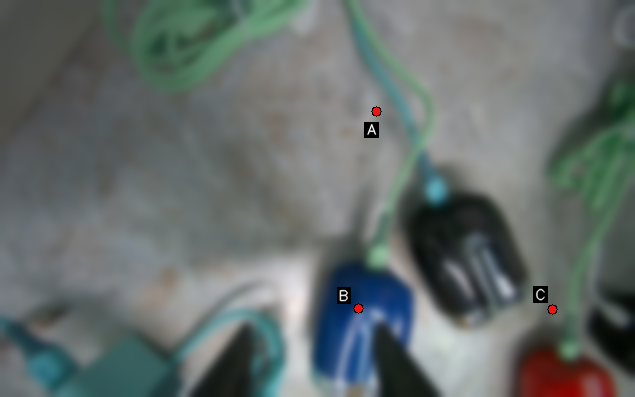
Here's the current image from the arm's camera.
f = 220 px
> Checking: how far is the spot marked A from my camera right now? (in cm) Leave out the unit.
13
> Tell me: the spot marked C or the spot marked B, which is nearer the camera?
spot marked B
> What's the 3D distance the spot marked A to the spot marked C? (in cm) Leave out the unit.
20
